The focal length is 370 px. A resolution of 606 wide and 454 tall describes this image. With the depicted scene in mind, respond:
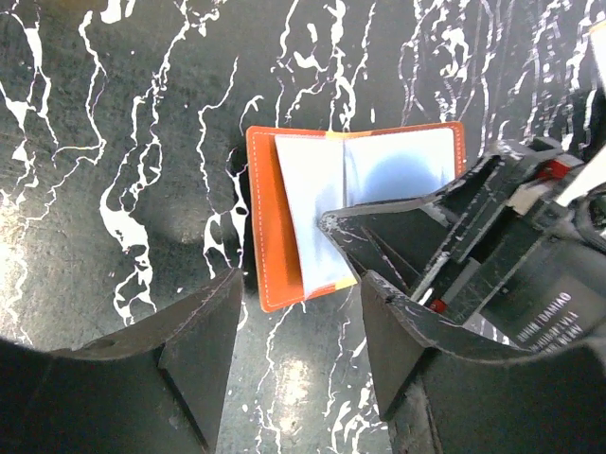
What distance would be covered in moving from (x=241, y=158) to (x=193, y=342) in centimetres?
15.1

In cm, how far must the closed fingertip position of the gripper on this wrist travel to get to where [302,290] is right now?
8.5

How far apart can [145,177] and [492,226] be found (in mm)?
169

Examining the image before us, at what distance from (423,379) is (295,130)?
0.596 ft

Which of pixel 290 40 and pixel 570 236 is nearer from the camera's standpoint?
pixel 570 236

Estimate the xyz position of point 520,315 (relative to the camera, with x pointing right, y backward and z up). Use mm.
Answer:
(89, -150, -35)

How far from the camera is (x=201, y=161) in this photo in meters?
0.209

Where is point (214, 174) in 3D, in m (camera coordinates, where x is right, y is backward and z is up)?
(-0.052, -0.213, 0.032)

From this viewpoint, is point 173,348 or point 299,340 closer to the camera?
point 173,348

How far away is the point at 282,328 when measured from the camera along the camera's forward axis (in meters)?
0.237

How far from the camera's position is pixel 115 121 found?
187mm

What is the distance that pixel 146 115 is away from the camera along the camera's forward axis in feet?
0.637

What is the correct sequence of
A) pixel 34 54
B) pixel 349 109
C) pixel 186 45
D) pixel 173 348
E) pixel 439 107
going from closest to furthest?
1. pixel 173 348
2. pixel 34 54
3. pixel 186 45
4. pixel 349 109
5. pixel 439 107

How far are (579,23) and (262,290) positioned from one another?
45.6 centimetres

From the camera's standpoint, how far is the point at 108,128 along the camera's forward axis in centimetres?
18.6

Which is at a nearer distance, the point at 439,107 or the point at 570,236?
the point at 570,236

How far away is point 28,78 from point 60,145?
0.032 metres

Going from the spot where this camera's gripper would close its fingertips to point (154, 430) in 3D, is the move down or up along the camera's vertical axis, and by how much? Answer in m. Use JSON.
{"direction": "down", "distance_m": 0.019}

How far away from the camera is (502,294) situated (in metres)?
0.154

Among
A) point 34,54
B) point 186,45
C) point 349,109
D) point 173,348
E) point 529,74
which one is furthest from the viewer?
point 529,74

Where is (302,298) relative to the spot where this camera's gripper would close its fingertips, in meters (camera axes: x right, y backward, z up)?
(0.001, -0.083, -0.023)

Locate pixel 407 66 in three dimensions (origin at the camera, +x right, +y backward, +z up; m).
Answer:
(0.079, -0.281, 0.126)

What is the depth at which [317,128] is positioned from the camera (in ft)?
0.804

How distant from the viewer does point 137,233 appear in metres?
0.194

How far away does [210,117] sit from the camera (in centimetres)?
21.0

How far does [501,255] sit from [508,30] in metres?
0.302

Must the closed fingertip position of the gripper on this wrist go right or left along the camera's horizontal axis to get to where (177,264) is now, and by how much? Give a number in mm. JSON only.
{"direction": "left", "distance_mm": 68}
